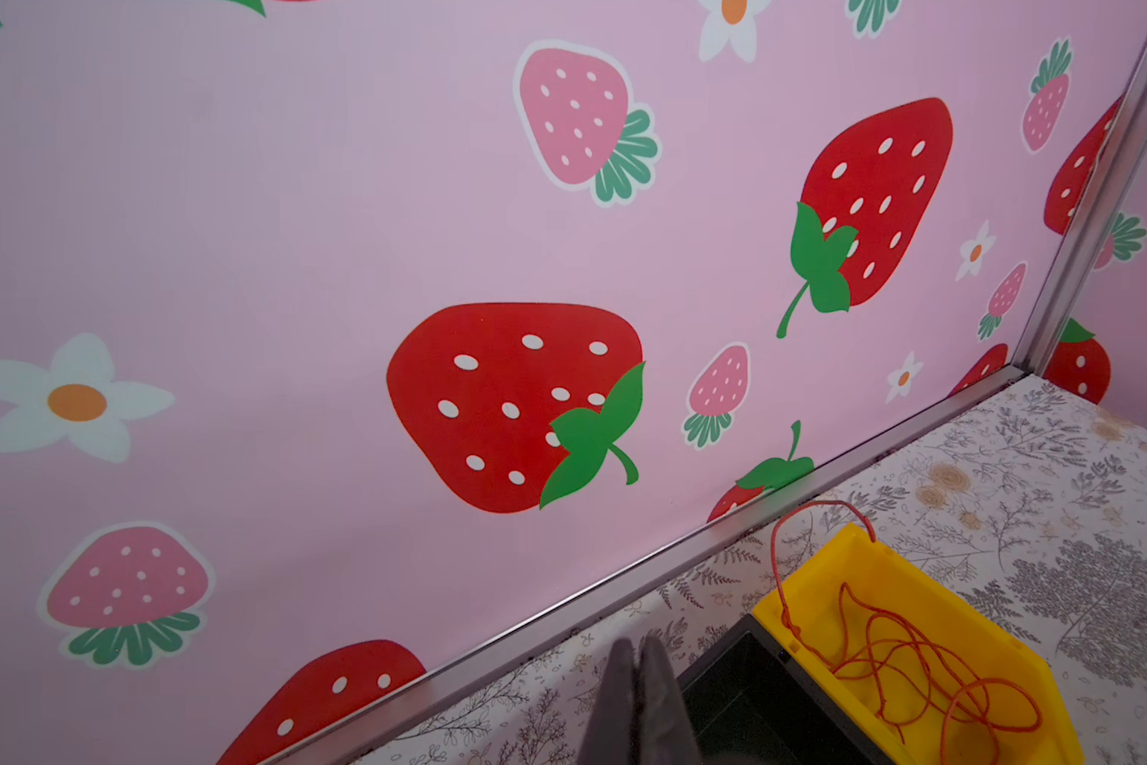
What distance separates the strawberry at [514, 381] from the yellow bin at [1040, 757]?
around 0.399 m

Estimate the strawberry at [514, 381]'s real width, not how big it looks in the image.
around 0.179 m

How far away does the strawberry at [514, 381] sit from the point where this was shot?
around 0.342 m

Guess how far the yellow bin at [1040, 757] is from the lens.
around 0.307 m

